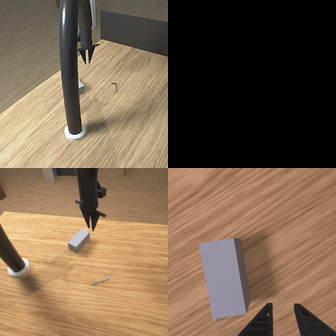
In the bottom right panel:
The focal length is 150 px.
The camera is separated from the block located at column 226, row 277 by 207 millimetres.
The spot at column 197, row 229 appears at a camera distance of 259 millimetres.
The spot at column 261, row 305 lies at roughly 253 millimetres from the camera.
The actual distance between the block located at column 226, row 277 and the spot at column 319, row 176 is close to 216 millimetres.
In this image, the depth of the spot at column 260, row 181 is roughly 240 millimetres.
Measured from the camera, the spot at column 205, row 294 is 265 millimetres away.
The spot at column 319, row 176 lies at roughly 227 millimetres from the camera.
